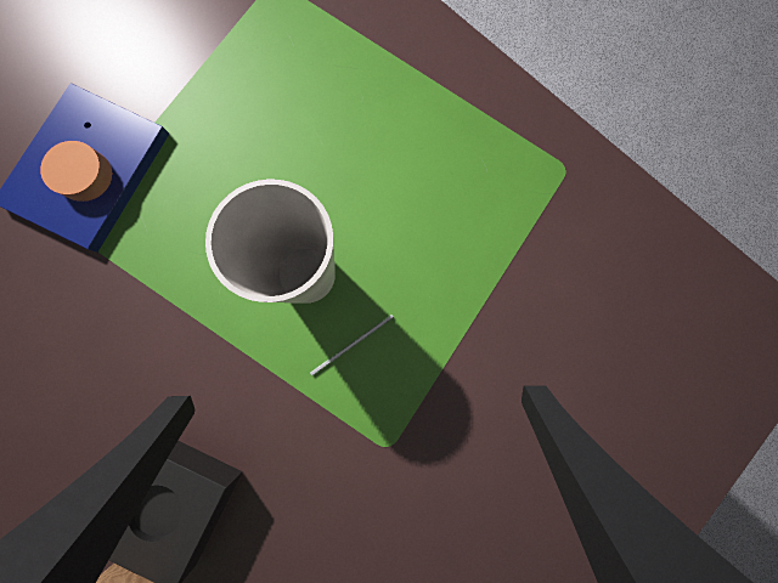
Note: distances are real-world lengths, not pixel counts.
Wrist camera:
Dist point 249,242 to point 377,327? 0.119 m
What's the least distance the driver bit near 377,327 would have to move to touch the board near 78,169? 0.201 m
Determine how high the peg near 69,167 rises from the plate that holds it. 0.015 m
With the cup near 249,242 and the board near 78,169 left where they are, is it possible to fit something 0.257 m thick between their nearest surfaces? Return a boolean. False
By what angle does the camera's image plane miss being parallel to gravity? 82°
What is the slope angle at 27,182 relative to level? 0°
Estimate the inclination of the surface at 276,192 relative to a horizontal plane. 85°
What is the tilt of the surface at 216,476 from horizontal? 89°
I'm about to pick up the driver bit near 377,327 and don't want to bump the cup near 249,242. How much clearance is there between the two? 0.044 m
